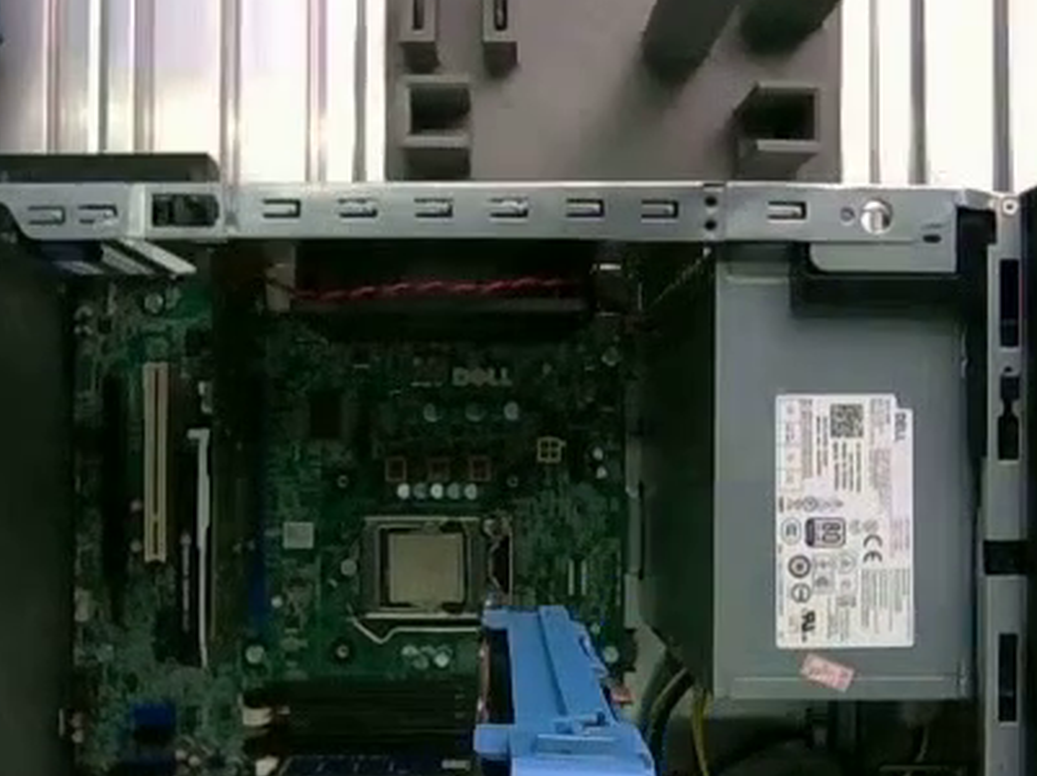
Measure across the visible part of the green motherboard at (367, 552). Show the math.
Physical size: about 24.2 cm
Opposite edges: (77, 551), (625, 554)
Size in the image = sqrt((625 - 77)^2 + (554 - 551)^2) = 548 px
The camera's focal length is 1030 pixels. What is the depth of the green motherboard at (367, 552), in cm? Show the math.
Depth = focal length * physical size / size in the image = 1030 * 24.2 / 548 = 45.5 cm
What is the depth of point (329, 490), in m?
0.451
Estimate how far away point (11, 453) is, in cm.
37.2
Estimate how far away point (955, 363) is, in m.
0.312
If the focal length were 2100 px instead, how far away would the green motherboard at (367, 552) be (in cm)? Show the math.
Depth = focal length * physical size / size in the image = 2100 * 24.2 / 548 = 92.7 cm
